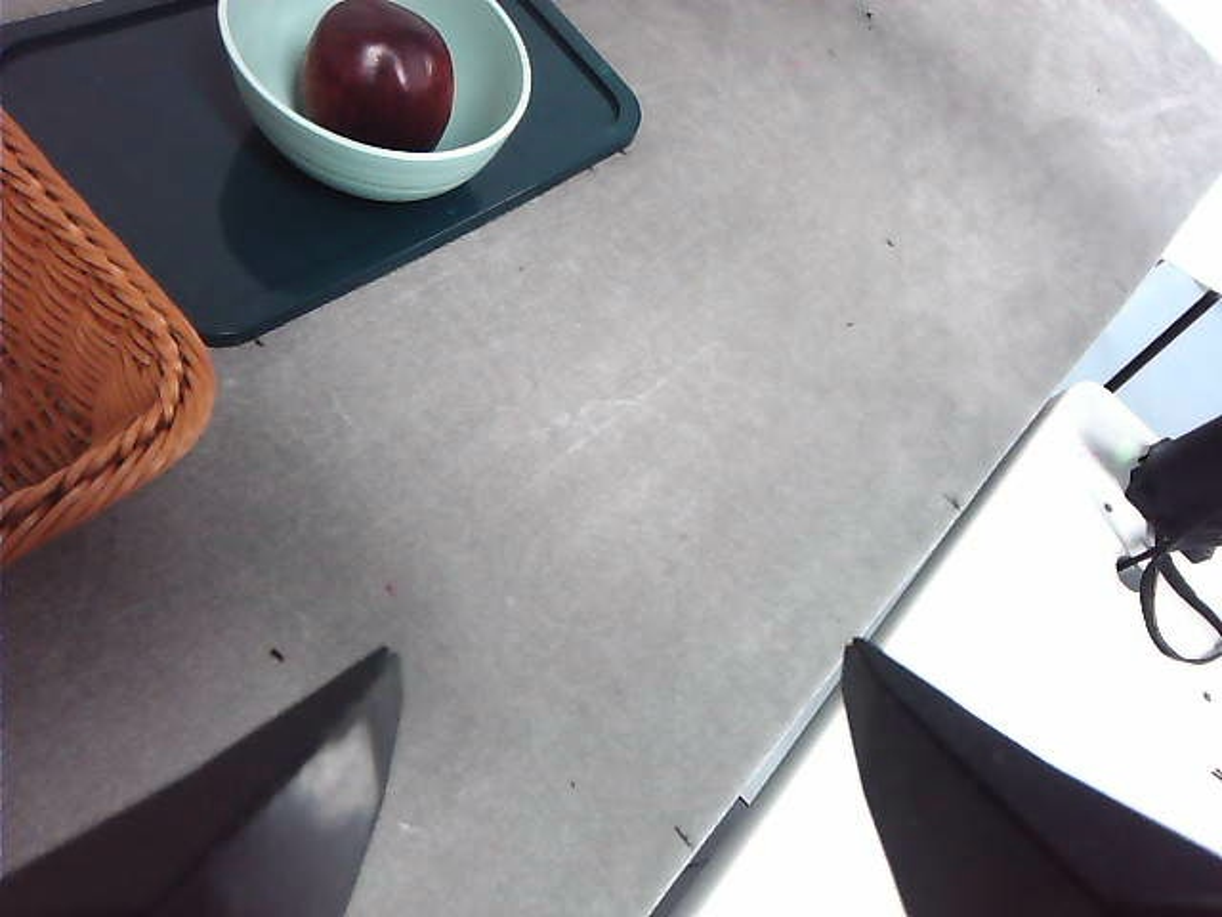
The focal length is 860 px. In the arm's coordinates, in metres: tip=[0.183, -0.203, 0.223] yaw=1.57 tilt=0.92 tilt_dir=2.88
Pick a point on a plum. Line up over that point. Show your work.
Plum: at (379, 73)
Where the gripper would land: (437, 838)
Error right in the image ≈ -0.059 m
Error up in the image ≈ 0.265 m
Image right, in the arm's axes = (cos(yaw), sin(yaw)) = (cos(1.57), sin(1.57)) = (0.001, 1.000)
Image up, in the arm's axes = (-sin(yaw), cos(yaw)) = (-1.000, 0.001)
Move = error right × image right + error up × image up = -0.059 × (0.001, 1.000) + 0.265 × (-1.000, 0.001) = (-0.265, -0.059) m
Goal = tip + move = (0.183, -0.203) + (-0.265, -0.059) = (-0.082, -0.262) m
Distance to move = √((-0.265)² + (-0.059)²) = 0.271 m
Lined up to begin with (within 0.02 m)? 0.271 ≥ 0.02, so no
